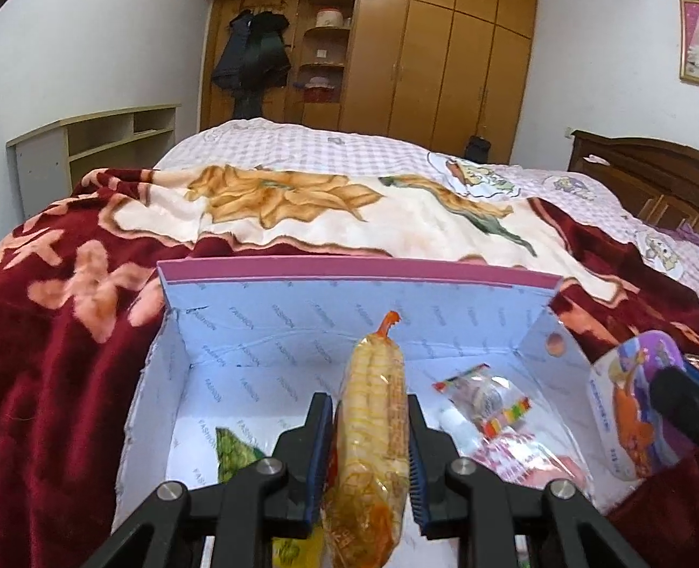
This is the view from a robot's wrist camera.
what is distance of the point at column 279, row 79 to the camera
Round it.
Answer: 270 cm
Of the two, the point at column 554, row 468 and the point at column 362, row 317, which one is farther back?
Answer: the point at column 362, row 317
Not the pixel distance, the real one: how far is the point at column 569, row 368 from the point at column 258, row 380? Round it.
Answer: 23 cm
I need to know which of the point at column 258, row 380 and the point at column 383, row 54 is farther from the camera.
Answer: the point at column 383, row 54
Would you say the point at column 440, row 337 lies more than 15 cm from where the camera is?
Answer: yes
